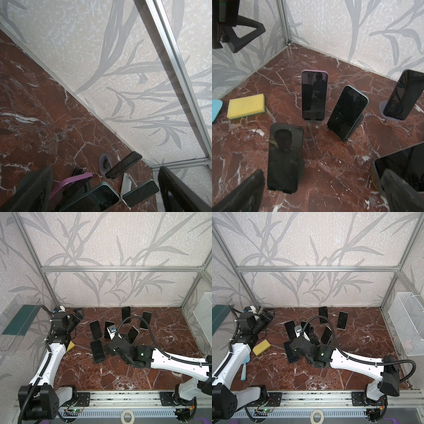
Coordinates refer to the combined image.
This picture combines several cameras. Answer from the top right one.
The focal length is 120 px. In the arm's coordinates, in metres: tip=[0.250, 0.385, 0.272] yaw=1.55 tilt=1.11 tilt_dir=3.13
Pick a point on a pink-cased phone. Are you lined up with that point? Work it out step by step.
Pink-cased phone: pixel (314, 93)
Spot straight below the gripper: (323, 193)
Gap right in the picture ≈ -0.020 m
Gap up in the picture ≈ 0.213 m
Picture right, in the arm's axes = (cos(yaw), sin(yaw)) = (cos(1.55), sin(1.55)) = (0.021, 1.000)
Picture up, in the arm's axes = (-sin(yaw), cos(yaw)) = (-1.000, 0.021)
Move = gap right × picture right + gap up × picture up = -0.020 × (0.021, 1.000) + 0.213 × (-1.000, 0.021) = (-0.213, -0.016) m
New position = tip + move = (0.250, 0.385) + (-0.213, -0.016) = (0.037, 0.369) m
Length of the move = √((-0.213)² + (-0.016)²) = 0.214 m
Lined up (within 0.02 m)? 0.214 ≥ 0.02, so no
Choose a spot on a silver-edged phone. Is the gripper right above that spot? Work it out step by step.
Silver-edged phone: pixel (417, 169)
Spot straight below the gripper: (323, 193)
Gap right in the picture ≈ 0.176 m
Gap up in the picture ≈ 0.029 m
Picture right, in the arm's axes = (cos(yaw), sin(yaw)) = (cos(1.55), sin(1.55)) = (0.021, 1.000)
Picture up, in the arm's axes = (-sin(yaw), cos(yaw)) = (-1.000, 0.021)
Move = gap right × picture right + gap up × picture up = 0.176 × (0.021, 1.000) + 0.029 × (-1.000, 0.021) = (-0.025, 0.177) m
New position = tip + move = (0.250, 0.385) + (-0.025, 0.177) = (0.225, 0.562) m
Length of the move = √((-0.025)² + 0.177²) = 0.179 m
Lined up (within 0.02 m)? 0.179 ≥ 0.02, so no
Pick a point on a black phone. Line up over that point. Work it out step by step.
Black phone: pixel (285, 156)
Spot straight below the gripper: (323, 193)
Gap right in the picture ≈ -0.078 m
Gap up in the picture ≈ 0.058 m
Picture right, in the arm's axes = (cos(yaw), sin(yaw)) = (cos(1.55), sin(1.55)) = (0.021, 1.000)
Picture up, in the arm's axes = (-sin(yaw), cos(yaw)) = (-1.000, 0.021)
Move = gap right × picture right + gap up × picture up = -0.078 × (0.021, 1.000) + 0.058 × (-1.000, 0.021) = (-0.060, -0.077) m
New position = tip + move = (0.250, 0.385) + (-0.060, -0.077) = (0.190, 0.308) m
Length of the move = √((-0.060)² + (-0.077)²) = 0.098 m
Lined up already (within 0.02 m)? 0.098 ≥ 0.02, so no
